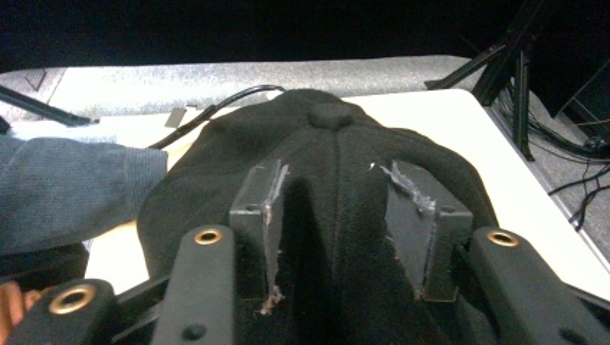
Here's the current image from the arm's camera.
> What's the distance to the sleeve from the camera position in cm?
Around 33.4 cm.
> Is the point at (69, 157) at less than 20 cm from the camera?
No
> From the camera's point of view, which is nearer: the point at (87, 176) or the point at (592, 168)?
The point at (87, 176) is in front.
